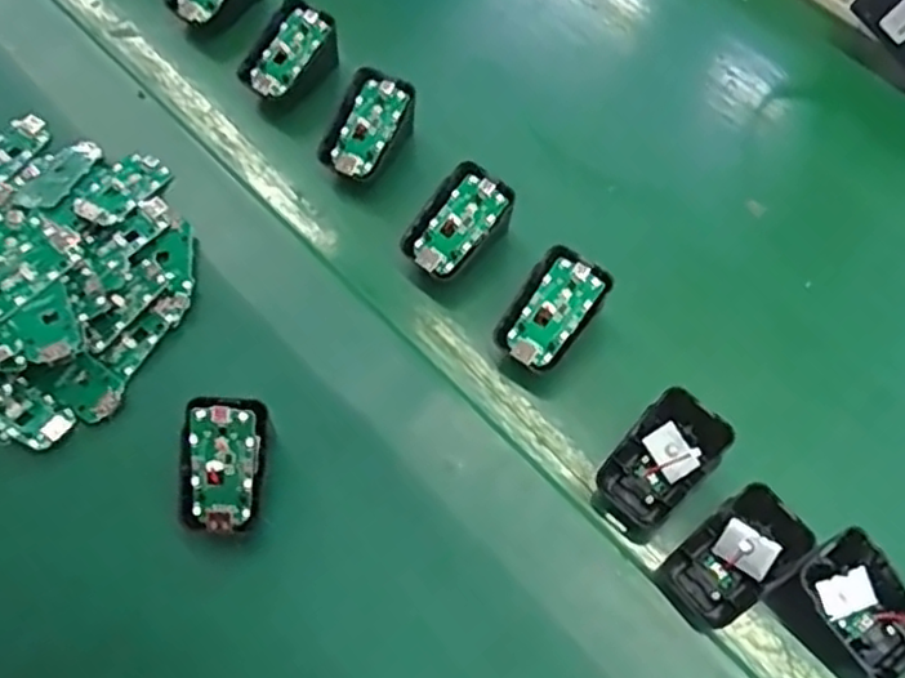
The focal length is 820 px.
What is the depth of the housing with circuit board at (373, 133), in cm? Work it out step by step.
Edge pixels: (394, 77), (343, 180)
Real span ≈ 7.3 cm
Apparent span = √((394 − 343)² + (180 − 77)²) = 115 px
Depth = focal length × real span / apparent span = 820 × 7.3 / 115 = 52.1 cm
